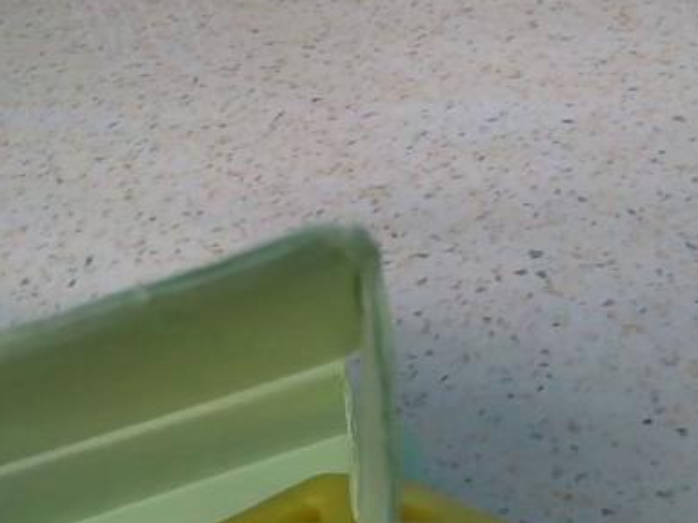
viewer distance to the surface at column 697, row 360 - 0.20 meters.
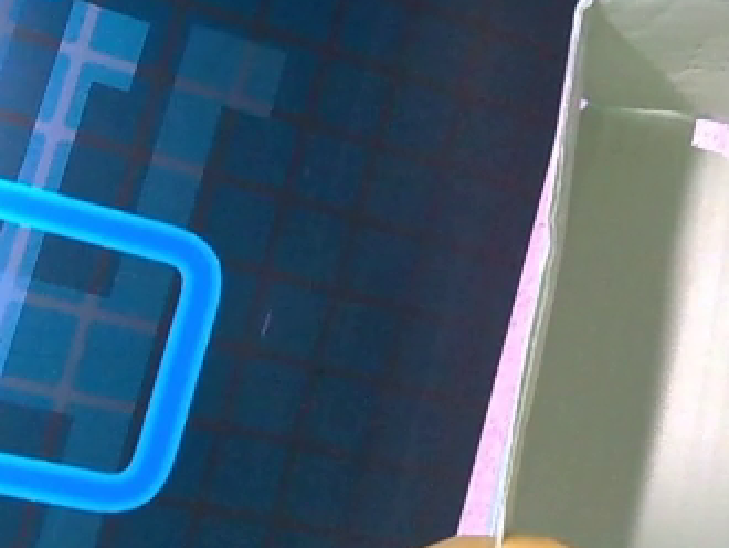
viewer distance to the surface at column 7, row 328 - 0.40 meters.
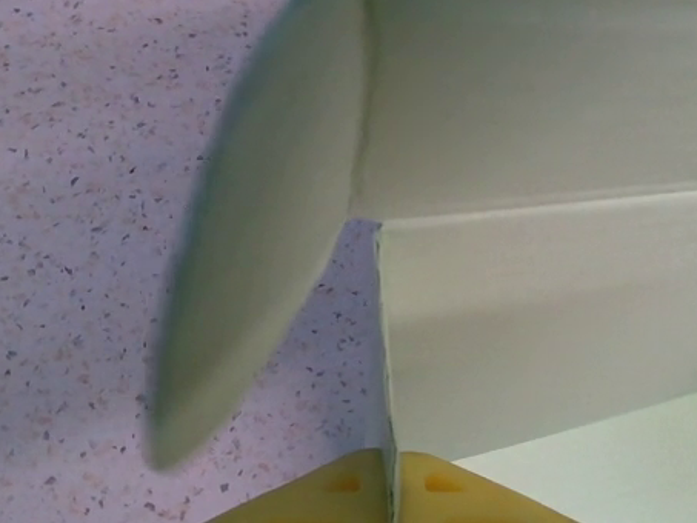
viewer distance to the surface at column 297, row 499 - 0.08 meters.
